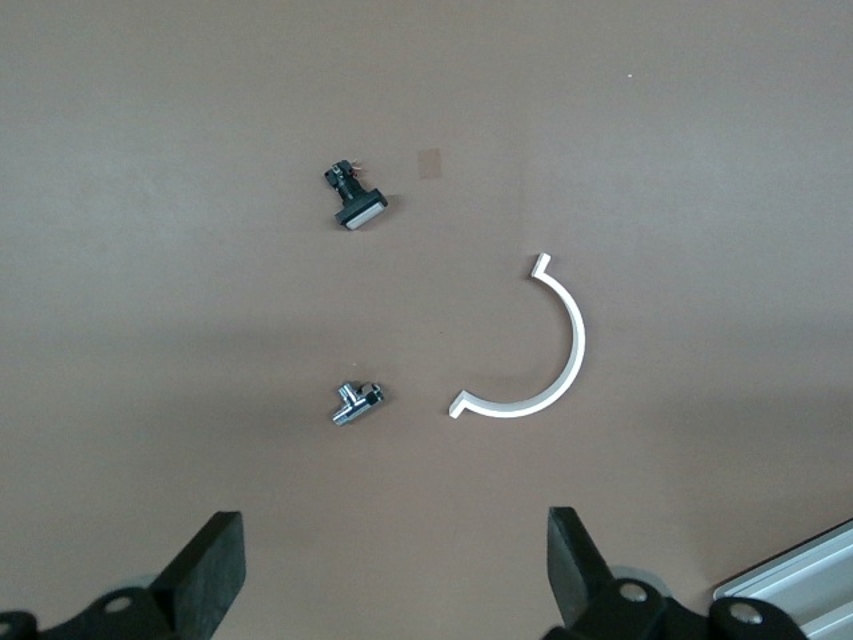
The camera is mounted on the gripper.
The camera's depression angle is 82 deg.
